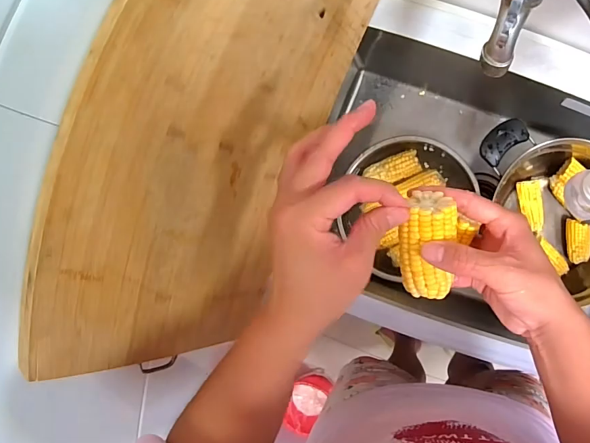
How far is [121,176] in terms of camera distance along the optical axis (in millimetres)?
321

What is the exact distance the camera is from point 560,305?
0.781 ft

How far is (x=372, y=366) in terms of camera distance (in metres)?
0.734

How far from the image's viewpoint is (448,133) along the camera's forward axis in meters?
0.689

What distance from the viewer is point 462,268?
0.813 ft

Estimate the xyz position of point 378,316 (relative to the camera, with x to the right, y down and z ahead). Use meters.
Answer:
(0.108, 0.131, 0.552)

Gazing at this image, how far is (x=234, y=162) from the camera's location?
17.23 inches

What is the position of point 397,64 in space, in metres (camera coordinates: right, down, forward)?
(0.185, -0.294, 0.721)

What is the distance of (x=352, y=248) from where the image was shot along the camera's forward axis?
25.3 centimetres

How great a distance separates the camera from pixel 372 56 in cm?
73.9

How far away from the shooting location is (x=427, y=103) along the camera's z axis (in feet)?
2.317

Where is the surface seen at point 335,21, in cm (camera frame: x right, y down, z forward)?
(4.1, -24.9, 47.9)
